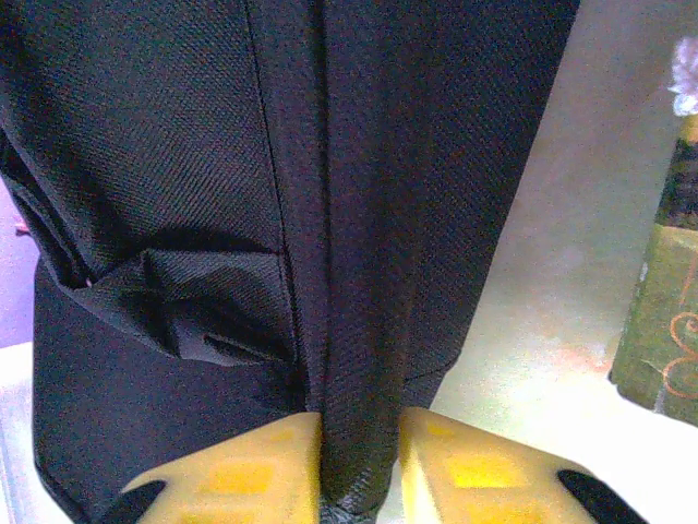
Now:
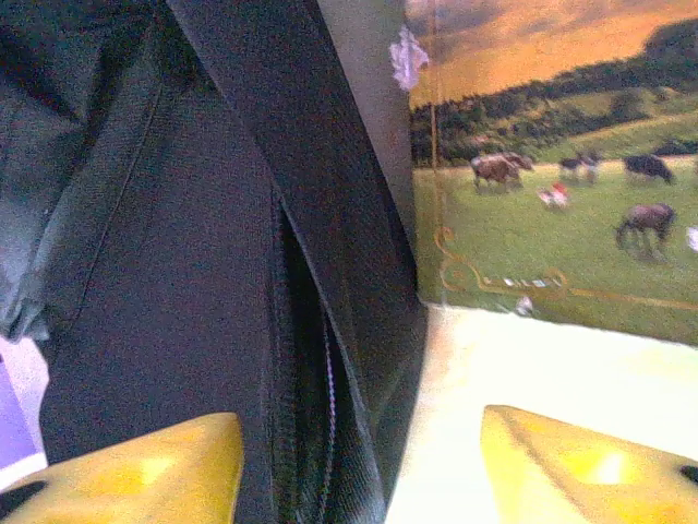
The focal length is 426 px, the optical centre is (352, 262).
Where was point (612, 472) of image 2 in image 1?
on the gripper
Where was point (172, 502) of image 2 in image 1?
on the gripper
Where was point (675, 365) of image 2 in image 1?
out of view
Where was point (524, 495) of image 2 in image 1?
on the gripper
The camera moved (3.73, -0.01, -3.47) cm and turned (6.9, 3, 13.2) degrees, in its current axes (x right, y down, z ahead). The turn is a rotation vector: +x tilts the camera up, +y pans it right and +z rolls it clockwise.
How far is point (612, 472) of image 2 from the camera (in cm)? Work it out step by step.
Same point in image 1: it moves with the camera, so can't triangulate
Estimated depth ≈ 7.0 cm
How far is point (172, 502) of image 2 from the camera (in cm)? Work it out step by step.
Same point in image 1: it moves with the camera, so can't triangulate
Estimated depth ≈ 6.2 cm
